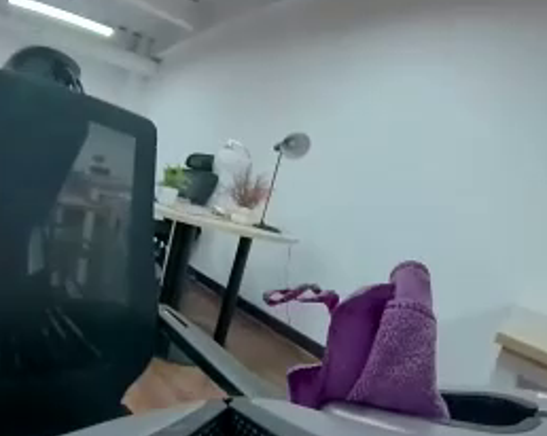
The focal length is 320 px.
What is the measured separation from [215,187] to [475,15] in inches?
92.01

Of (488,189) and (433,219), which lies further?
(433,219)

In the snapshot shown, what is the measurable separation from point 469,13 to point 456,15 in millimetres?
76

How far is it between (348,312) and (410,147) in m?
1.892

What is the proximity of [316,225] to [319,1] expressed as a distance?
1.799 meters

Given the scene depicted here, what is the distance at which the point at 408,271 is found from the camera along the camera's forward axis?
5.96 inches

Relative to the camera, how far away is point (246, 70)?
9.334 ft

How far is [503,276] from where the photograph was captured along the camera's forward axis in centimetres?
140.1

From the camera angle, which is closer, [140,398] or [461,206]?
[140,398]

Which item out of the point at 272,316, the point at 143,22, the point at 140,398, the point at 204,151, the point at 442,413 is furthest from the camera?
the point at 143,22

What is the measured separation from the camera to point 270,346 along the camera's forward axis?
1.994m

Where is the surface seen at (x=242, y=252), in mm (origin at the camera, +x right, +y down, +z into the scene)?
(-165, 190, 1730)

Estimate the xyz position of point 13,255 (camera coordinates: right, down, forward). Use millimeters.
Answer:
(-337, 43, 334)

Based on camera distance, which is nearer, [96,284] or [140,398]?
[96,284]

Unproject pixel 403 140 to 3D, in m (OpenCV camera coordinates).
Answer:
(0.761, -0.453, 1.840)

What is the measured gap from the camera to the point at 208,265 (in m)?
2.845

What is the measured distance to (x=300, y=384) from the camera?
0.149m

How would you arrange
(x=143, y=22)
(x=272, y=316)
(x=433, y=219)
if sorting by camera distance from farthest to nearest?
(x=143, y=22) > (x=272, y=316) > (x=433, y=219)

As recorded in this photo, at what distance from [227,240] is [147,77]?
3179 millimetres

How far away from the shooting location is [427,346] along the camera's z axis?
12.7 cm

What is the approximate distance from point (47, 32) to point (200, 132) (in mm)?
2531

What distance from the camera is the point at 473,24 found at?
1595 millimetres

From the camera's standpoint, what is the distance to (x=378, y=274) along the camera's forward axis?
1.830 meters
